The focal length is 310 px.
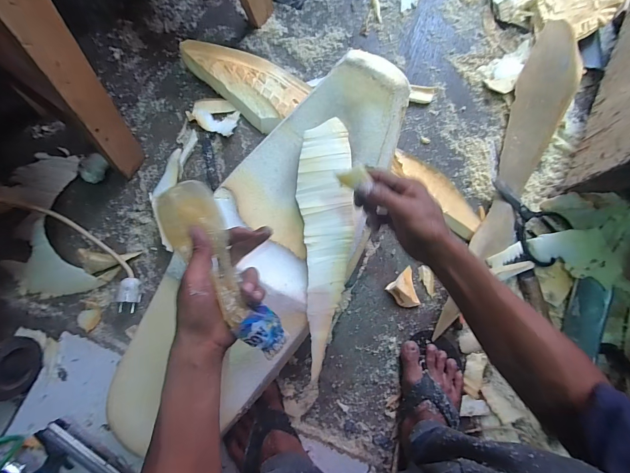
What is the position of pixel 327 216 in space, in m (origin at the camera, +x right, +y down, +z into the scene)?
(0.020, -0.030, 0.476)

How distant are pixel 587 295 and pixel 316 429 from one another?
570mm

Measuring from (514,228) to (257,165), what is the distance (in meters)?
0.508

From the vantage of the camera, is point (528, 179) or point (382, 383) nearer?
point (382, 383)

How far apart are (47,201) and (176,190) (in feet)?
1.353

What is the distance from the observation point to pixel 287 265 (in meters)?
0.483

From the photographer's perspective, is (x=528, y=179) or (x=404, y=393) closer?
(x=404, y=393)

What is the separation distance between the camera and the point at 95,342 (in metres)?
0.570

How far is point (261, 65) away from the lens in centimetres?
63.4

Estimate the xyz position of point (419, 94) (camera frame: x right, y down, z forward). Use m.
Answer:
(0.218, -0.292, 0.648)

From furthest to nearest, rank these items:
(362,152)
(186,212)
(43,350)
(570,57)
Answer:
(570,57) > (43,350) > (362,152) > (186,212)

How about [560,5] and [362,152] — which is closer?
[362,152]

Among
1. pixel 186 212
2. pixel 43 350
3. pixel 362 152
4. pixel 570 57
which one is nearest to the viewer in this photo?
pixel 186 212

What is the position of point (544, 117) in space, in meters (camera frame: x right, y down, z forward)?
(0.469, -0.241, 0.627)

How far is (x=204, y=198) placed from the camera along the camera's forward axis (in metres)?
0.361

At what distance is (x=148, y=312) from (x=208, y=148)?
0.327 metres

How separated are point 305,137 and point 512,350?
1.269 ft

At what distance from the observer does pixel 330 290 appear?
1.493 ft

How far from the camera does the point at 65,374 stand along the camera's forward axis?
551 millimetres

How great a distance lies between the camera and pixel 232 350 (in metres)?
0.465

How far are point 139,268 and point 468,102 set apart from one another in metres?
0.740

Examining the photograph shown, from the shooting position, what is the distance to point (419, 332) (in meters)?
0.583

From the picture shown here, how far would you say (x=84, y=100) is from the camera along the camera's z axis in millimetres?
444
